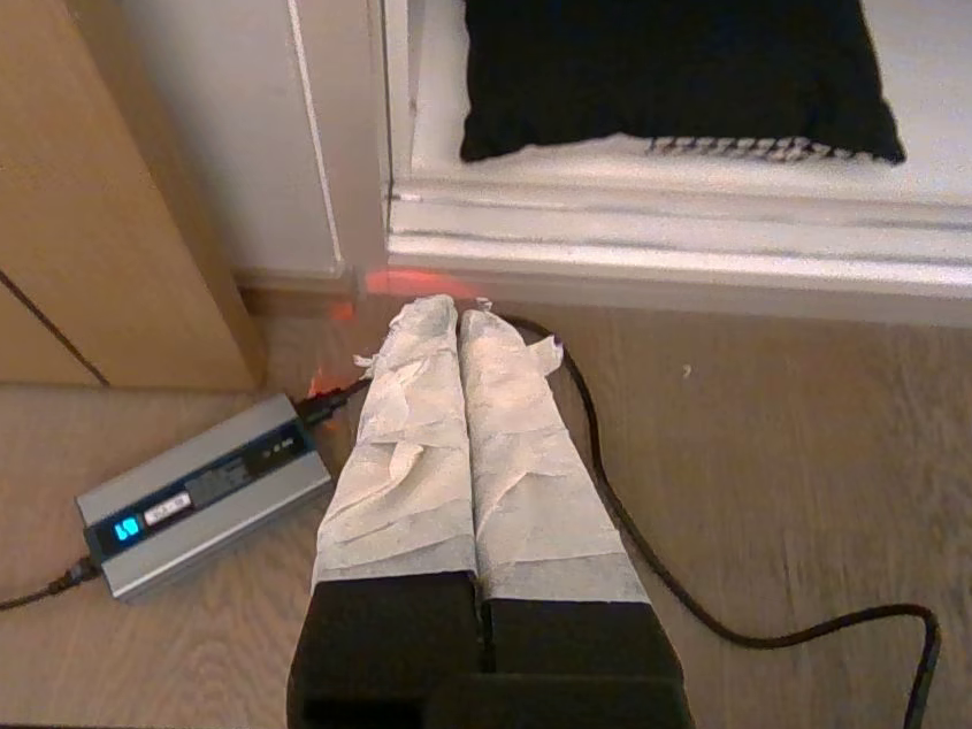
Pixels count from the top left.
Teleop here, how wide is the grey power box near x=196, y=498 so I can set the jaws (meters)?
approximately 0.107 meters

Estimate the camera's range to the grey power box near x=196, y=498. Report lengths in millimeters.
approximately 708 millimeters

